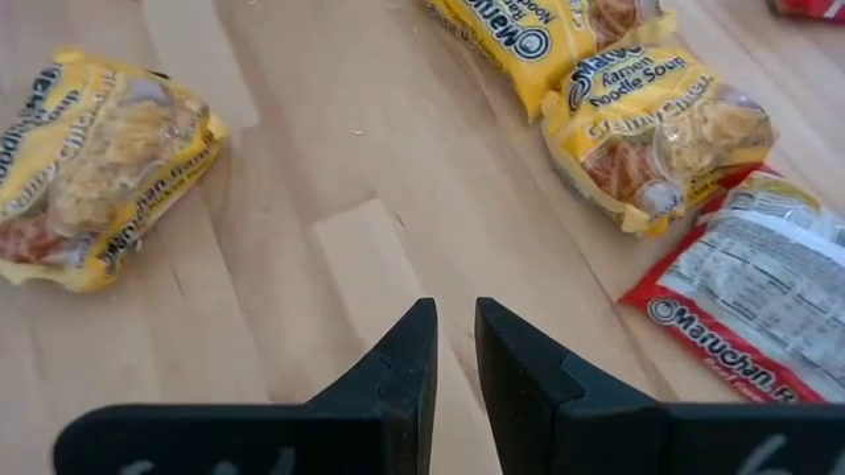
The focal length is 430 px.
**Question:** Imagine wiping the image blank with a sideways stroke beginning at the right border. Does the red-and-white packet located at (x=743, y=290) vanish ahead of the centre point?
**Answer:** Yes.

**Question:** Hit the yellow noodle packet located at (x=658, y=136) sideways toward the farthest side edge of the frame. Which way is that, left or right?
**Answer:** Left.

**Question:** If the camera rolled a full turn around its lens axis, which side of the image would the yellow noodle packet located at (x=658, y=136) be on, left or right?
**Answer:** Right.

